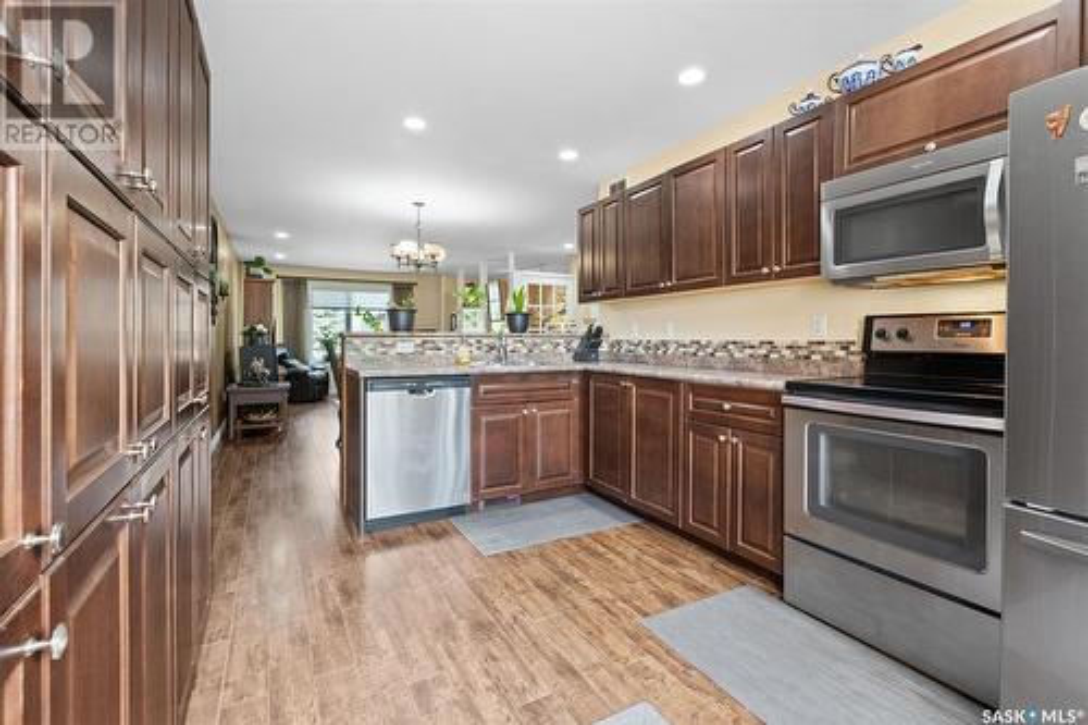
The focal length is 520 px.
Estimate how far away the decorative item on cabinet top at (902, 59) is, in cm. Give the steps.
Endpoints: (881, 64), (922, 49)
Actual size ≈ 18.4 cm
Size in pixels = √((922 − 881)² + (64 − 49)²) = 44 px
Distance from the camera = focal length × actual size / size in pixels = 520 × 18.4 / 44 = 217.5 cm
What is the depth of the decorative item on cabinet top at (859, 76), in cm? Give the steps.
Endpoints: (827, 89), (883, 61)
Actual size ≈ 27.6 cm
Size in pixels = √((883 − 827)² + (89 − 61)²) = 63 px
Distance from the camera = focal length × actual size / size in pixels = 520 × 27.6 / 63 = 227.8 cm
